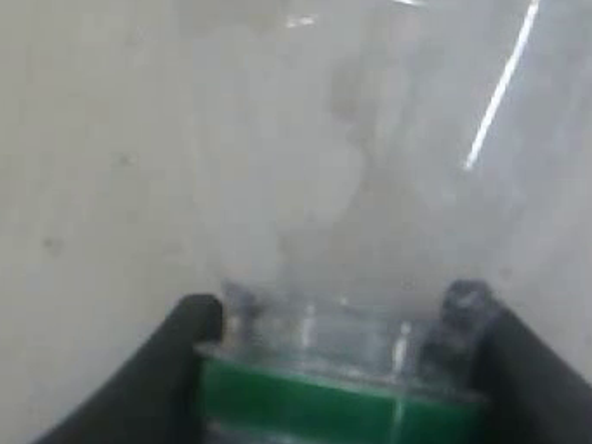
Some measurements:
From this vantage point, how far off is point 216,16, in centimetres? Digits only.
14.6
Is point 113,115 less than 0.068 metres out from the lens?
No
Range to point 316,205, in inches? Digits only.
5.5
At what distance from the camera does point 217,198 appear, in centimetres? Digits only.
14.2
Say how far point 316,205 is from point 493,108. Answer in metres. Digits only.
0.033
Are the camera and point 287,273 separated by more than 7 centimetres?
Yes
